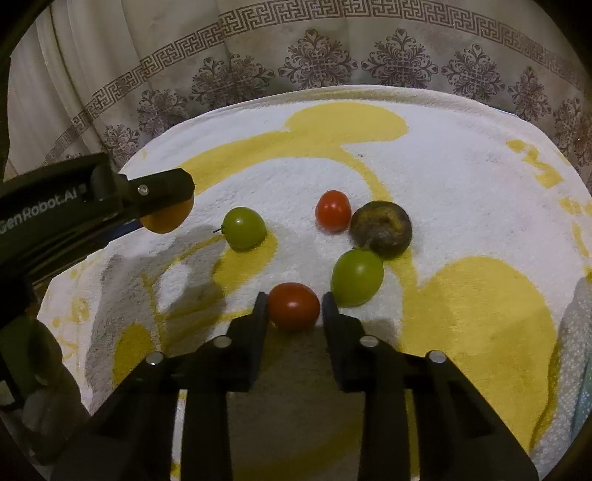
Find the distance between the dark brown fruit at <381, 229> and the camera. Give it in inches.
Approx. 4.9 in.

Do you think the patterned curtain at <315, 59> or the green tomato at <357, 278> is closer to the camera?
The green tomato.

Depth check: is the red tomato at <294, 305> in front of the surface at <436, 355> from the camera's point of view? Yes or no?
No.

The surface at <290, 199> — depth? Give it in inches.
Approx. 7.1 in.

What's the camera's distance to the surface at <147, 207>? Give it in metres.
Approx. 0.084 m.

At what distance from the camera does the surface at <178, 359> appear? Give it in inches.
Approx. 2.8 in.

